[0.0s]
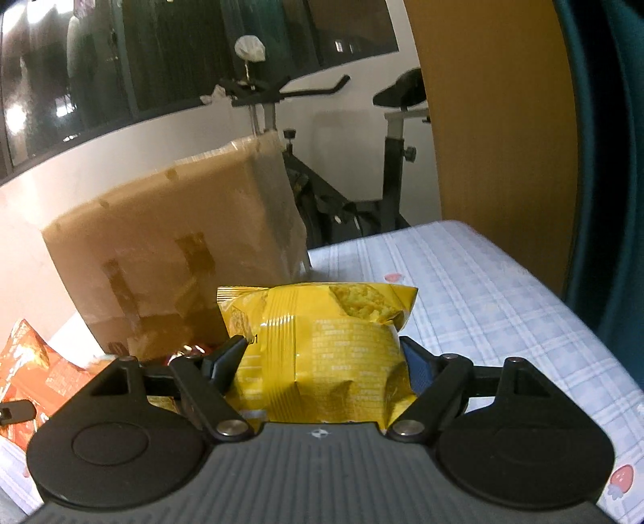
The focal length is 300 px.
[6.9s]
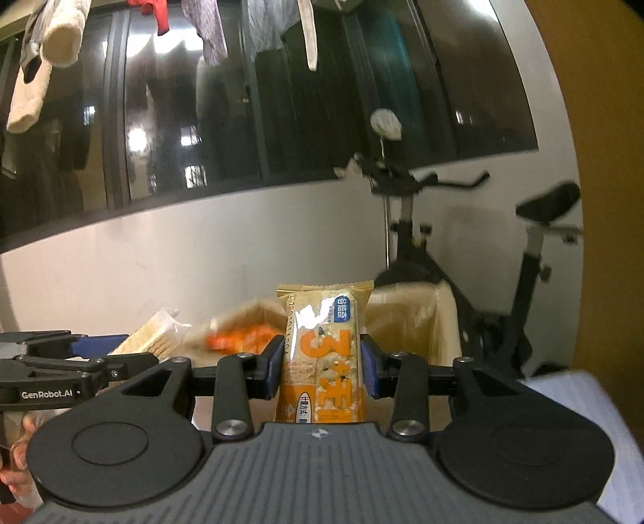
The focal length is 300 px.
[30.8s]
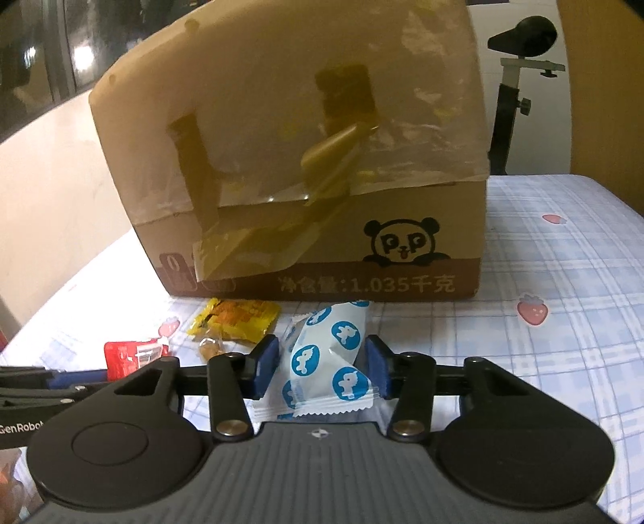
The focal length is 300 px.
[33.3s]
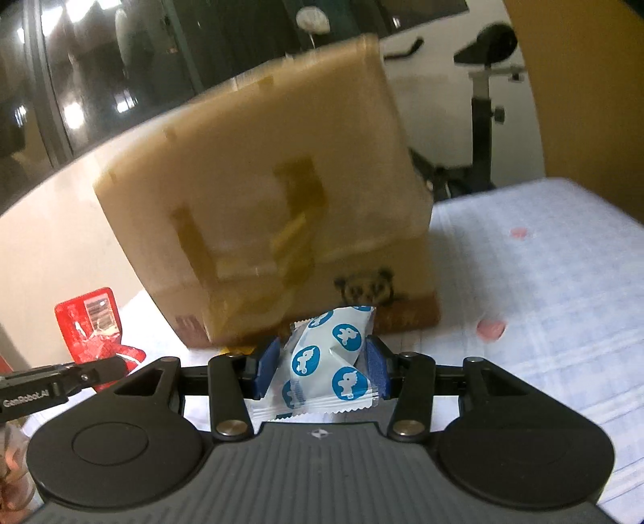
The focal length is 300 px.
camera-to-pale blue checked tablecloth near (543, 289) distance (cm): 21.3
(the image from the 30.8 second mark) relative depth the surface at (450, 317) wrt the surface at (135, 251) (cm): -25.7
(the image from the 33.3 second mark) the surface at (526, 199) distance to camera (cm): 36.4
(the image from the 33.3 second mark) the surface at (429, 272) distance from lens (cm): 21.3
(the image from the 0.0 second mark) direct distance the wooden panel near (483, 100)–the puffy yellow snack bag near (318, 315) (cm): 54.8
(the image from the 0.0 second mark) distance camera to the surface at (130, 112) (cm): 106.6
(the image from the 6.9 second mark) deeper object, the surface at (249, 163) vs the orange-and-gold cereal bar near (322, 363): surface at (249, 163)
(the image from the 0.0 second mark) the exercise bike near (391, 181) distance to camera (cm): 99.4
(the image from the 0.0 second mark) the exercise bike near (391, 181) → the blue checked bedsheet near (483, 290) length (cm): 73.8
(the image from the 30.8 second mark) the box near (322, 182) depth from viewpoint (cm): 14.7
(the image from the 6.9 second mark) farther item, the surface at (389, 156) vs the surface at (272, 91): surface at (389, 156)
